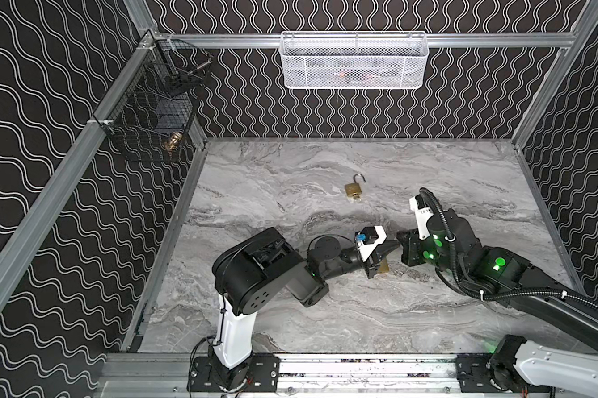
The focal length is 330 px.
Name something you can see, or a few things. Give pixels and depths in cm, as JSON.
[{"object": "aluminium base rail", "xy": [303, 379], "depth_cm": 76.0}]
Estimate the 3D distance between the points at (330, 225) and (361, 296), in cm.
23.4
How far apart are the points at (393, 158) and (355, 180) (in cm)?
17.1
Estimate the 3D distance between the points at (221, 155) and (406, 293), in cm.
77.7
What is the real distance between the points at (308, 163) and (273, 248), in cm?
59.2
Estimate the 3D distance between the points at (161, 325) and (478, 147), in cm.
112.6
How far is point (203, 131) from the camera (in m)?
1.237
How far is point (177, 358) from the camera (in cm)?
79.0
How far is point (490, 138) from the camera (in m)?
1.263
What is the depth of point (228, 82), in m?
1.091
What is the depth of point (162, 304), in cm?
86.1
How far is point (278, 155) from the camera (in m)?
1.189
